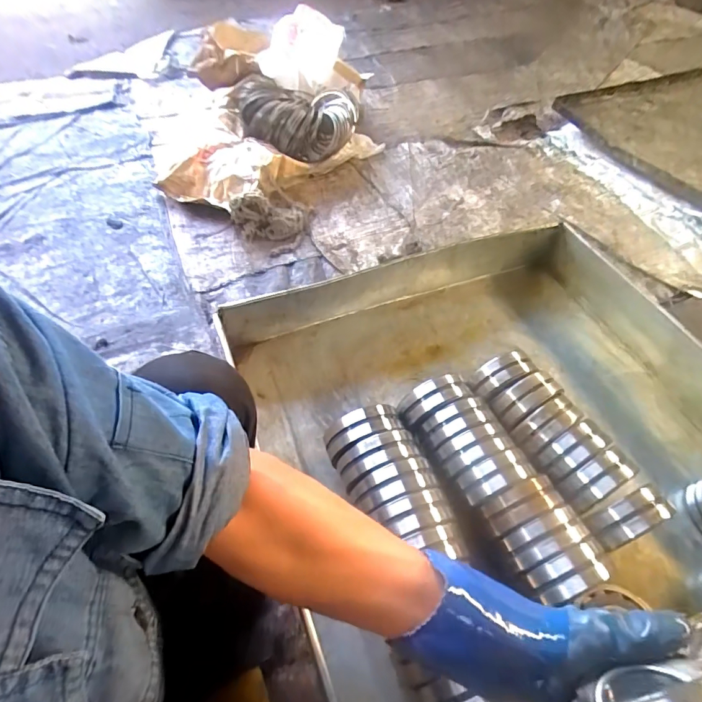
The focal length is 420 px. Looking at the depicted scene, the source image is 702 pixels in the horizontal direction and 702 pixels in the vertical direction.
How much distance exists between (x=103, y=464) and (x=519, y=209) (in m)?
1.348

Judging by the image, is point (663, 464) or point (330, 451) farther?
point (663, 464)

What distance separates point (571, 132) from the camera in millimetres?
1572

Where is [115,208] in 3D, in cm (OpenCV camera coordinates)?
(-74.2, -44.9, 130.6)

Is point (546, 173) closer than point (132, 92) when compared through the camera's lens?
Yes

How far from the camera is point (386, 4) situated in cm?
225.3

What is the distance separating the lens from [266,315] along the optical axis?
0.731m

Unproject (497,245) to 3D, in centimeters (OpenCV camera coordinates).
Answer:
(30.2, -21.8, 86.0)

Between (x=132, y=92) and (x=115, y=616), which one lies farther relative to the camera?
(x=132, y=92)

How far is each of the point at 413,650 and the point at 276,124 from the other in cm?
138.8

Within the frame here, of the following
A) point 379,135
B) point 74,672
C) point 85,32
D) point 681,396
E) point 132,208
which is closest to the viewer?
point 74,672

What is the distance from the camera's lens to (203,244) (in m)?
1.182

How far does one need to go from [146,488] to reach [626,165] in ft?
5.667

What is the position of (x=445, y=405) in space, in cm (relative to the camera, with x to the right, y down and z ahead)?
(13.4, 7.8, 58.7)

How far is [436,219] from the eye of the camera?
1240 mm

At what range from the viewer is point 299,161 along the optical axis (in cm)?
130.9

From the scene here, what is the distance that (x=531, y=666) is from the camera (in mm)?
297

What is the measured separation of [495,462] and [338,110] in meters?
1.217

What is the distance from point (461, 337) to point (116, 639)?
27.58 inches

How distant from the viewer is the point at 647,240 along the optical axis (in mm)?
1216

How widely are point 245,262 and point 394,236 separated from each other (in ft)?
1.397

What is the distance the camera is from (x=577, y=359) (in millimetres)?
783

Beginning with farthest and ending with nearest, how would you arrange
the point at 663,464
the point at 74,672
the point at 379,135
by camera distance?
the point at 379,135 → the point at 663,464 → the point at 74,672
